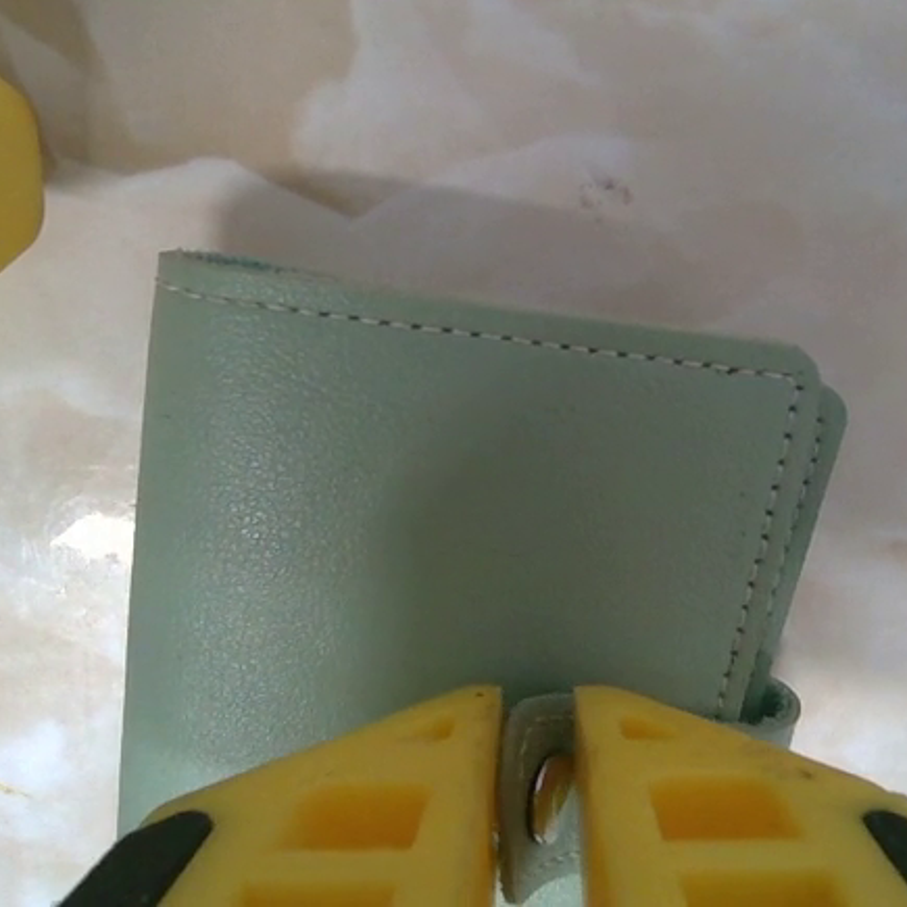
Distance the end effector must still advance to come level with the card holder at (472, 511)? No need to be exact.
5 mm.
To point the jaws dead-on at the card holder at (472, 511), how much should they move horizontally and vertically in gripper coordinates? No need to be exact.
Left 7 mm, then up 25 mm.
